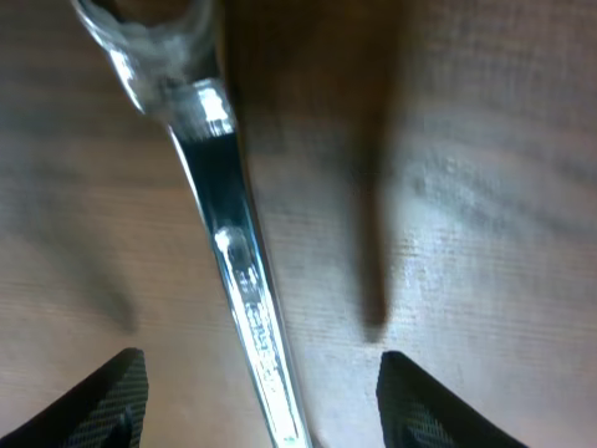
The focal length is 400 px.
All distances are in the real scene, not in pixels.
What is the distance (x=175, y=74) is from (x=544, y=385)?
0.123m

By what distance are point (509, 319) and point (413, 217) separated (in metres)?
0.041

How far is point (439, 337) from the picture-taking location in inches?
4.10

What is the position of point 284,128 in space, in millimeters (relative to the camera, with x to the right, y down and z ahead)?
(-3, -16, 70)

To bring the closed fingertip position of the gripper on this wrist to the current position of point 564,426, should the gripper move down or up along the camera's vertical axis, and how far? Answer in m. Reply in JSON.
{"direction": "down", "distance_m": 0.027}

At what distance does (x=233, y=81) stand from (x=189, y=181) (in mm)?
19

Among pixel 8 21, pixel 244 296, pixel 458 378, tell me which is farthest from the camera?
pixel 458 378

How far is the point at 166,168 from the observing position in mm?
73

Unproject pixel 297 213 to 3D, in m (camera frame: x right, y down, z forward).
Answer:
(0.000, -0.002, 0.080)

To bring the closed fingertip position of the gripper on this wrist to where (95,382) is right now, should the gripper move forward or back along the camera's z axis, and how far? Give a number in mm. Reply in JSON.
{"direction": "back", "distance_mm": 24}

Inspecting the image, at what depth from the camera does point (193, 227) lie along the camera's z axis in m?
0.081

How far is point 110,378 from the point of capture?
2.88 inches

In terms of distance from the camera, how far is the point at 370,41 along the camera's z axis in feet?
0.205

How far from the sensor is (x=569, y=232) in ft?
0.281

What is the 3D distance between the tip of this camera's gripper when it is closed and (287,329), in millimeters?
12

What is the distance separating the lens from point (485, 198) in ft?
0.263

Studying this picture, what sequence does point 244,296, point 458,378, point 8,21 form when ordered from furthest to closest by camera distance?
point 458,378 > point 244,296 > point 8,21

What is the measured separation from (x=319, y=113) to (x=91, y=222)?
0.051m

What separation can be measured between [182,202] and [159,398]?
0.072 m

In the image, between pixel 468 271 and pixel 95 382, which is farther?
pixel 468 271

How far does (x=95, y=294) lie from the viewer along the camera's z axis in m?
0.091

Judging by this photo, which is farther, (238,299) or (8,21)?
(238,299)

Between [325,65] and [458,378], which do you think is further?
[458,378]

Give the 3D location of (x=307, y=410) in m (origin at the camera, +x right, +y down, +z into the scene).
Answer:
(0.002, 0.056, 0.123)

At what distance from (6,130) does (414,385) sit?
3.45 inches

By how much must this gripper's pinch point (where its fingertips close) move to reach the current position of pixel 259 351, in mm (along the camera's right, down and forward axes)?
(0, -4, 1)

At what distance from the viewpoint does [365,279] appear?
9.1 cm
